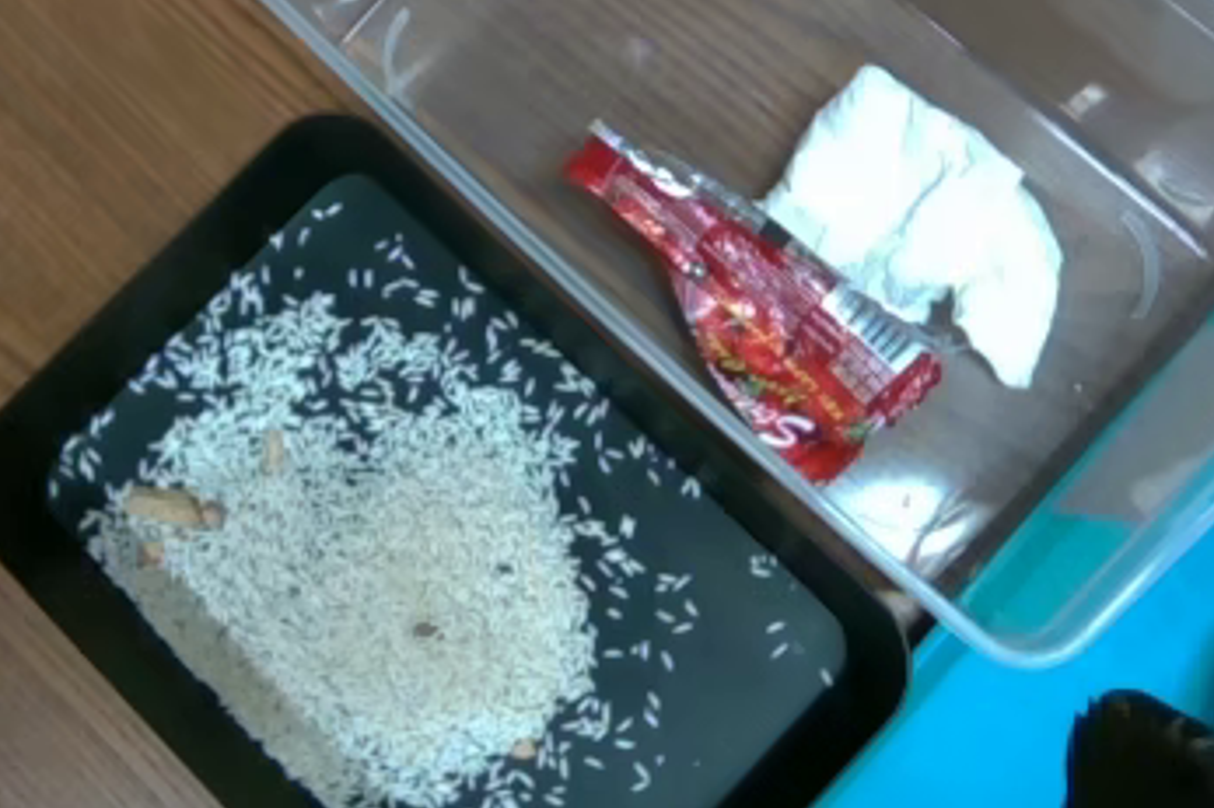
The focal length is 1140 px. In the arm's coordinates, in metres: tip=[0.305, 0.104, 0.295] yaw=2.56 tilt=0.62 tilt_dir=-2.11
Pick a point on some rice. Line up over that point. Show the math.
Rice: at (369, 610)
Going straight down, the gripper lands at: (554, 581)
Gap right in the image ≈ -0.064 m
Gap up in the image ≈ -0.011 m
Image right, in the arm's axes = (cos(yaw), sin(yaw)) = (cos(2.56), sin(2.56)) = (-0.836, 0.549)
Image up, in the arm's axes = (-sin(yaw), cos(yaw)) = (-0.549, -0.836)
Move = gap right × image right + gap up × image up = -0.064 × (-0.836, 0.549) + (-0.011) × (-0.549, -0.836) = (0.060, -0.026) m
New position = tip + move = (0.305, 0.104) + (0.060, -0.026) = (0.365, 0.078) m
Length of the move = √(0.060² + (-0.026)²) = 0.065 m
Lined up before moving (within 0.02 m)? 0.065 ≥ 0.02, so no
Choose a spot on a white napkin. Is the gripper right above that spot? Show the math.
White napkin: at (897, 197)
Going straight down, the gripper lands at: (554, 581)
Gap right in the image ≈ 0.112 m
Gap up in the image ≈ 0.126 m
Image right, in the arm's axes = (cos(yaw), sin(yaw)) = (cos(2.56), sin(2.56)) = (-0.836, 0.549)
Image up, in the arm's axes = (-sin(yaw), cos(yaw)) = (-0.549, -0.836)
Move = gap right × image right + gap up × image up = 0.112 × (-0.836, 0.549) + 0.126 × (-0.549, -0.836) = (-0.163, -0.044) m
New position = tip + move = (0.305, 0.104) + (-0.163, -0.044) = (0.142, 0.060) m
Length of the move = √((-0.163)² + (-0.044)²) = 0.169 m
Lined up (within 0.02 m)? 0.169 ≥ 0.02, so no
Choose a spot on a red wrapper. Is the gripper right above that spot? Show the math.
Red wrapper: at (820, 365)
Going straight down, the gripper lands at: (554, 581)
Gap right in the image ≈ 0.084 m
Gap up in the image ≈ 0.070 m
Image right, in the arm's axes = (cos(yaw), sin(yaw)) = (cos(2.56), sin(2.56)) = (-0.836, 0.549)
Image up, in the arm's axes = (-sin(yaw), cos(yaw)) = (-0.549, -0.836)
Move = gap right × image right + gap up × image up = 0.084 × (-0.836, 0.549) + 0.070 × (-0.549, -0.836) = (-0.109, -0.012) m
New position = tip + move = (0.305, 0.104) + (-0.109, -0.012) = (0.196, 0.092) m
Length of the move = √((-0.109)² + (-0.012)²) = 0.110 m
Lined up (within 0.02 m)? 0.110 ≥ 0.02, so no
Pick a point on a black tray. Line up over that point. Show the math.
Black tray: at (330, 145)
Going straight down, the gripper lands at: (554, 581)
Gap right in the image ≈ -0.083 m
Gap up in the image ≈ 0.155 m
Image right, in the arm's axes = (cos(yaw), sin(yaw)) = (cos(2.56), sin(2.56)) = (-0.836, 0.549)
Image up, in the arm's axes = (-sin(yaw), cos(yaw)) = (-0.549, -0.836)
Move = gap right × image right + gap up × image up = -0.083 × (-0.836, 0.549) + 0.155 × (-0.549, -0.836) = (-0.016, -0.175) m
New position = tip + move = (0.305, 0.104) + (-0.016, -0.175) = (0.289, -0.071) m
Length of the move = √((-0.016)² + (-0.175)²) = 0.176 m
Lined up before moving (within 0.02 m)? 0.176 ≥ 0.02, so no
